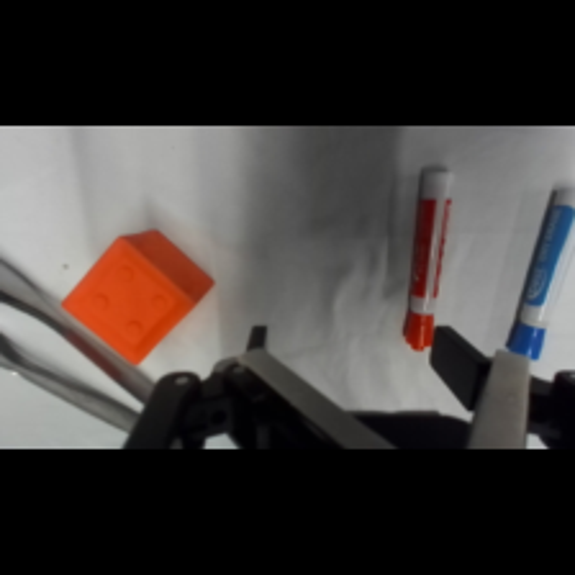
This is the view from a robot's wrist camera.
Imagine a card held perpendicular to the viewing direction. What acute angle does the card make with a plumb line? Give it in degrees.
76°.
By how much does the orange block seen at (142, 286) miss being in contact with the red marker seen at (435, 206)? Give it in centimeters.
14 centimeters.
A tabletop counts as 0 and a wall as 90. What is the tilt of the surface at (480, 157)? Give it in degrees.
0°.
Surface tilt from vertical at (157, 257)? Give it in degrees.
2°.
